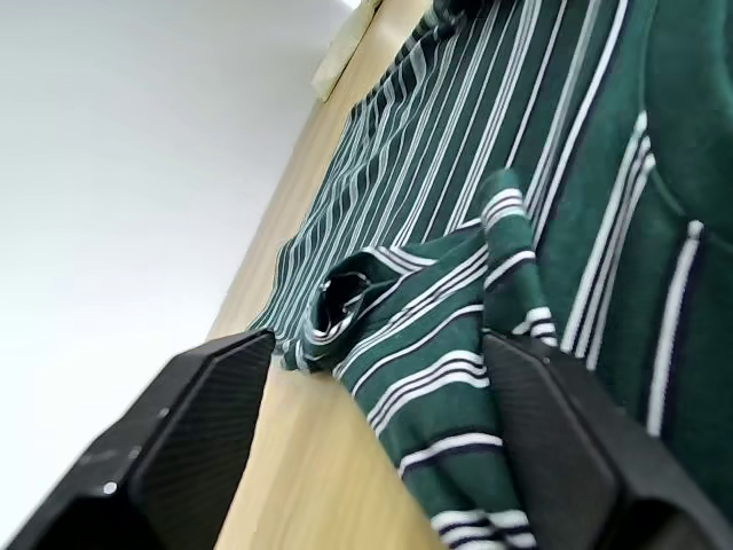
depth reading for pixel (406, 455) (centimetres)	11.0
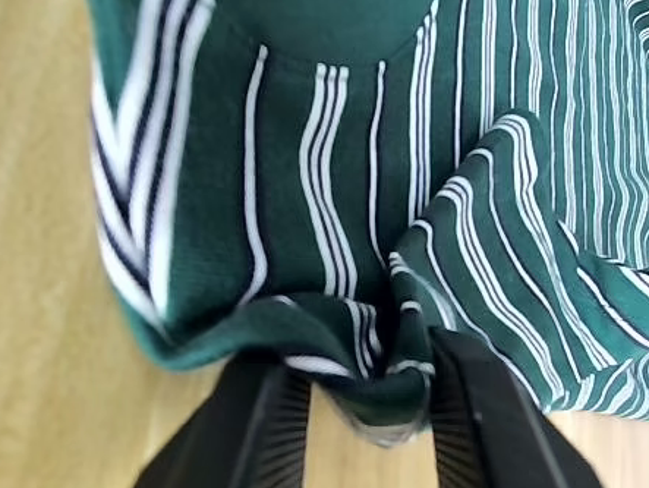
depth reading for pixel (91, 424) (centimetres)	9.5
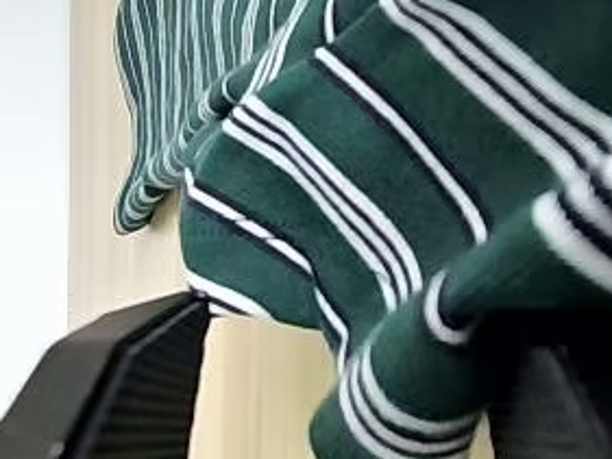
depth reading for pixel (595, 407) (centimetres)	6.8
